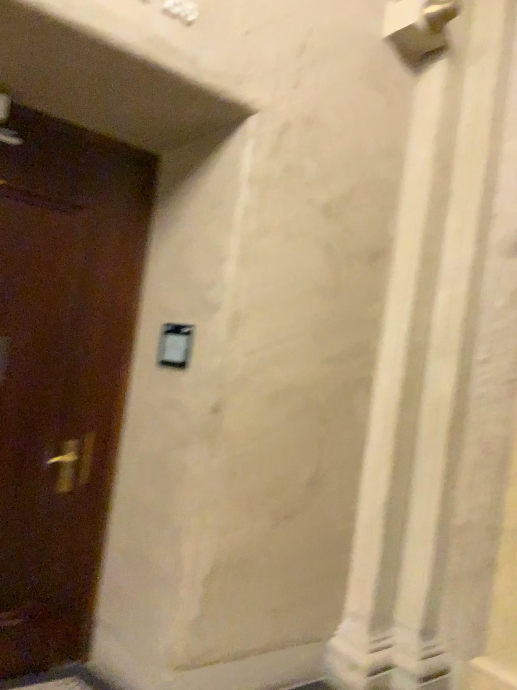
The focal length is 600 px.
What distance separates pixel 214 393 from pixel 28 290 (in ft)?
3.10

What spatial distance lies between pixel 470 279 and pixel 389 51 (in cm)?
130

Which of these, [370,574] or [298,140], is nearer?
[298,140]

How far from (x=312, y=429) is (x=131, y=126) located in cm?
169

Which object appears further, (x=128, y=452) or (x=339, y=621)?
(x=339, y=621)

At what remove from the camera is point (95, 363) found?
2901mm

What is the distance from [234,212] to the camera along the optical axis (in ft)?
8.74

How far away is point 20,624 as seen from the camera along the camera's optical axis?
8.91ft

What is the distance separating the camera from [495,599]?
2737 mm

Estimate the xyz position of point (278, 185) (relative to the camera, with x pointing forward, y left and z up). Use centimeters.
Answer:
(280, -9, 75)

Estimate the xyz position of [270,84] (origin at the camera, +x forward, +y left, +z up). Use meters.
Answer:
(2.72, -0.05, 1.18)

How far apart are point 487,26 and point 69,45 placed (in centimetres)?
232

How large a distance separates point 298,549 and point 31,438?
1397 mm

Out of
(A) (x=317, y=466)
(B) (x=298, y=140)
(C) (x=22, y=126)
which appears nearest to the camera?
(C) (x=22, y=126)

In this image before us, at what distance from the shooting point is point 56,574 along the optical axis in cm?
282

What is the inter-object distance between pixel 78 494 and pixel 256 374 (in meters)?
1.04

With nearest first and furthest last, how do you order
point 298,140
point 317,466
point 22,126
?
point 22,126
point 298,140
point 317,466

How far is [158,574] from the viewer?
2.70m

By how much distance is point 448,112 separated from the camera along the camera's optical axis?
328 centimetres

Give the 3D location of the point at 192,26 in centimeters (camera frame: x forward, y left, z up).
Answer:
(244, 27, 130)

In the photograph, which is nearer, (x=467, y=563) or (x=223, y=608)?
(x=223, y=608)

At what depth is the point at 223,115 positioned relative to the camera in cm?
267

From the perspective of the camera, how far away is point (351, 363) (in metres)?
3.16
